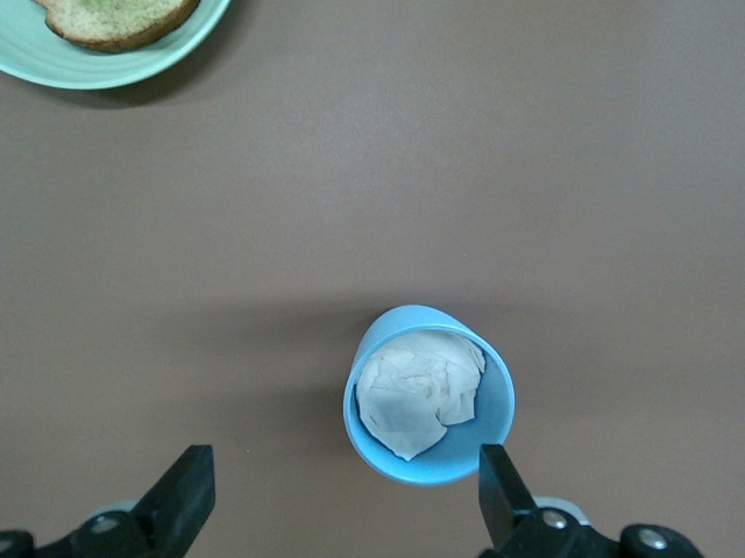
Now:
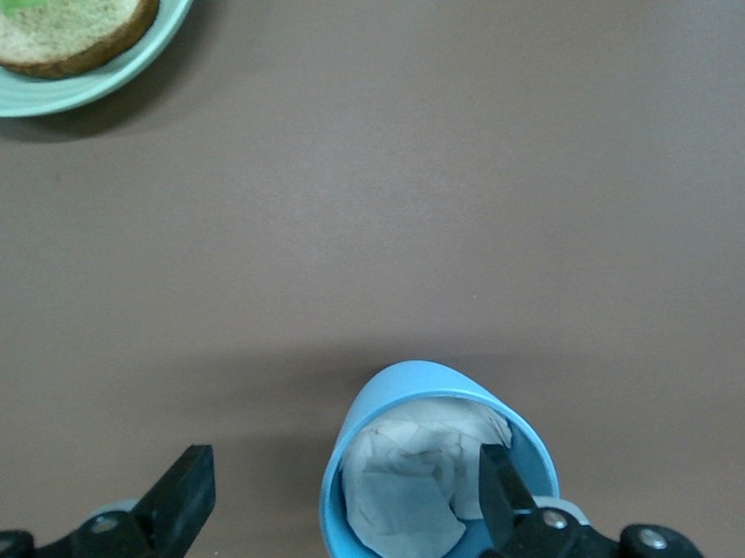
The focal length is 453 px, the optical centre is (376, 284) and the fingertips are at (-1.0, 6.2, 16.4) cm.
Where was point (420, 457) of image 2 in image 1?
[415, 379]
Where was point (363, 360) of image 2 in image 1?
[370, 303]
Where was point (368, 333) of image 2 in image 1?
[375, 281]
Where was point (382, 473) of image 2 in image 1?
[385, 389]
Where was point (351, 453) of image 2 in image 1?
[363, 372]
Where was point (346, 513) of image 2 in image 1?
[359, 414]
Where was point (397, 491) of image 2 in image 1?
[396, 402]
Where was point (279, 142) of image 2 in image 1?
[306, 116]
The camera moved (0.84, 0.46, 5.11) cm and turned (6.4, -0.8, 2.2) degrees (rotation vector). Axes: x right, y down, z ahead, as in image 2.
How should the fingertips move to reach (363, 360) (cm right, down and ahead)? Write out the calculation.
In image 1: (370, 303)
Lens distortion: small
Without the rotation = (370, 303) rotated by (-6.4, 0.8, -2.2) degrees = (378, 354)
Disparity in x = 378 - 363 = 15 px
Pixels from centre = 378 - 376 = 2 px
Depth = (focal length * move right - pixels from centre * move ahead) / disparity = (453 * 0.84 - 2 * 5.11) / 15 = (380.52 - 10.22) / 15 = 370.3 / 15 = 24.7 cm
Right of the camera = (x - centre x) * depth / focal length = (363 - 376) * 24.7 / 453 = -0.7 cm
Down from the camera = (y - centre y) * depth / focal length = (360 - 284) * 24.7 / 453 = 4.1 cm
From the fingertips = (right, down, depth) - fingertips = (-0.7, 4.1, 24.7) - (-1.0, 6.2, 16.4) = (0.3, -2.1, 8.3) cm
Is that point where the fingertips would close? no
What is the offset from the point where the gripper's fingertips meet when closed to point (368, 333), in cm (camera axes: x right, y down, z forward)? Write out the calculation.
In image 1: (375, 281)
Lens distortion: small
Without the rotation = (375, 281) rotated by (-6.4, 0.8, -2.2) degrees = (382, 332)
Disparity in x = 382 - 368 = 14 px
Pixels from centre = 382 - 376 = 6 px
Depth = (focal length * move right - pixels from centre * move ahead) / disparity = (453 * 0.84 - 6 * 5.11) / 14 = (380.52 - 30.66) / 14 = 349.86 / 14 = 25.0 cm
Right of the camera = (x - centre x) * depth / focal length = (368 - 376) * 25.0 / 453 = -0.4 cm
Down from the camera = (y - centre y) * depth / focal length = (333 - 284) * 25.0 / 453 = 2.7 cm
From the fingertips = (right, down, depth) - fingertips = (-0.4, 2.7, 25.0) - (-1.0, 6.2, 16.4) = (0.6, -3.5, 8.6) cm
Is that point where the fingertips would close? no
